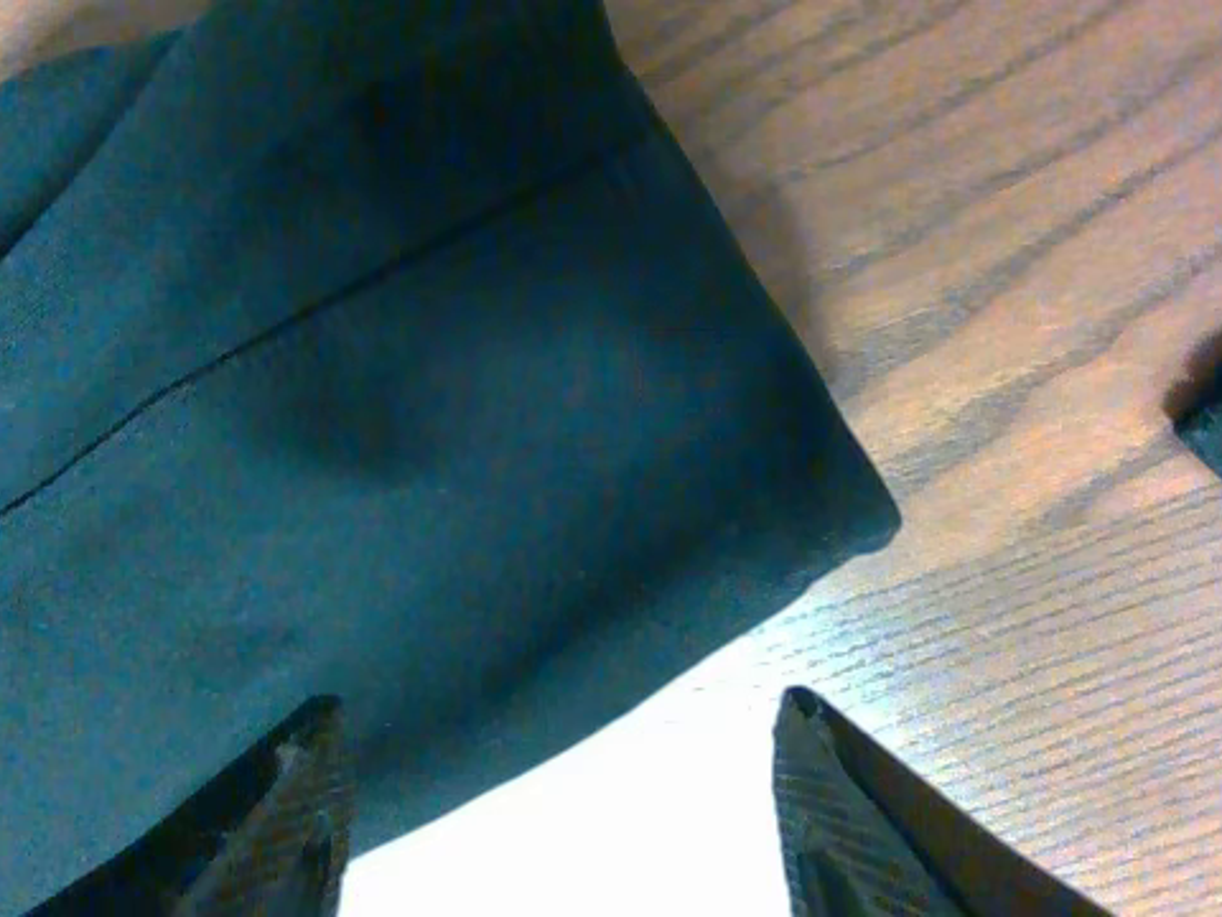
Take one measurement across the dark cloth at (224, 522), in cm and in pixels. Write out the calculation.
Real size ≈ 14.6 cm
Opposite edges: (0, 89), (389, 840)
Size in the image = √((389 - 0)² + (840 - 89)²) = 846 px
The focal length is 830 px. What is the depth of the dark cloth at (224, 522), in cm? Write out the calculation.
Depth = focal length · real size / size in the image = 830 · 14.6 / 846 = 14.3 cm
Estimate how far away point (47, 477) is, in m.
0.141
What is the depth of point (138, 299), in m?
0.130
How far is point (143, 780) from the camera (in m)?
0.162
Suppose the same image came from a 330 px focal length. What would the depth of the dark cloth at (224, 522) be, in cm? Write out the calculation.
Depth = focal length · real size / size in the image = 330 · 14.6 / 846 = 5.7 cm
